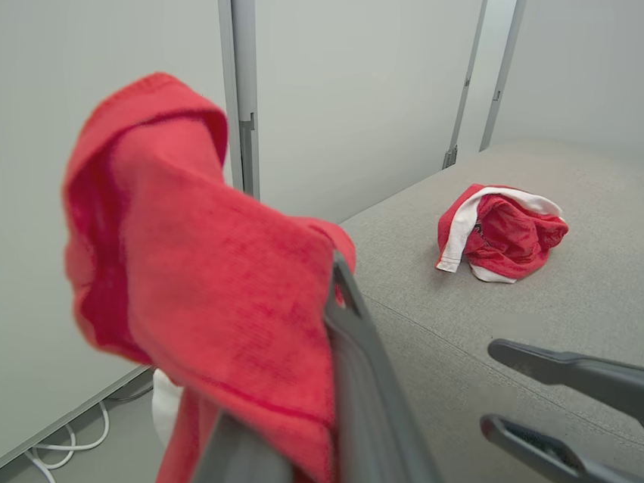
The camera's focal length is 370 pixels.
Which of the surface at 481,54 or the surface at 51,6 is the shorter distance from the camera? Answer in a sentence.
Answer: Checking the surface at 481,54 against the surface at 51,6, the one with less depth is the surface at 51,6.
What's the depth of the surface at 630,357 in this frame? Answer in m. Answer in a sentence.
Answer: The surface at 630,357 is at a depth of 0.393m.
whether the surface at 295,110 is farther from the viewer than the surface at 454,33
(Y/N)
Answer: N
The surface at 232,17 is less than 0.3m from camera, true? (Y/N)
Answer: N
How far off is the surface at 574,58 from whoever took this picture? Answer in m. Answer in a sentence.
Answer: From the viewpoint of this photo, the surface at 574,58 is 1.127m away.
